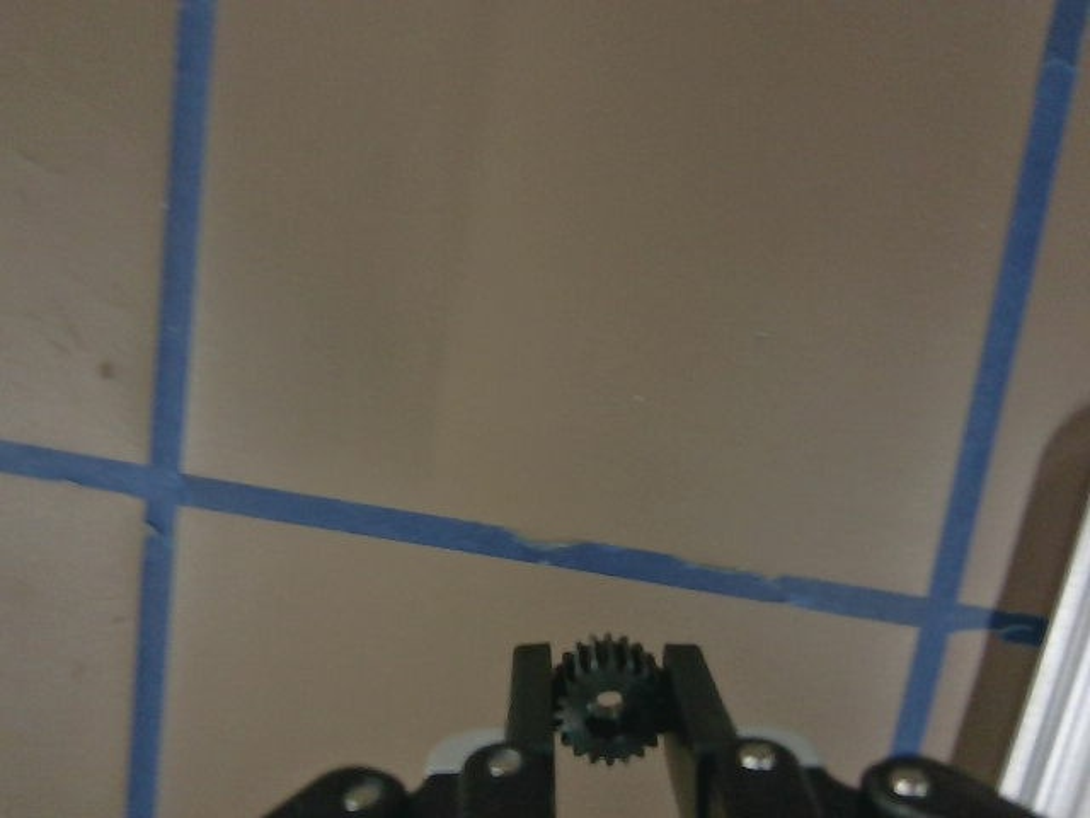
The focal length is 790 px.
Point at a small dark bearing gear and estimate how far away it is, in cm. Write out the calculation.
Location: (607, 680)
Edges: (556, 699), (656, 699)
Span in the image = 656 - 556 = 100 px
True span ≈ 1.7 cm
Distance from the camera = focal length × true span / span in the image = 790 × 1.7 / 100 = 13.4 cm
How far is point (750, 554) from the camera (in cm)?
24.2
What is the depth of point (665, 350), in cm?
23.1
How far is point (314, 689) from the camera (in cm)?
25.0
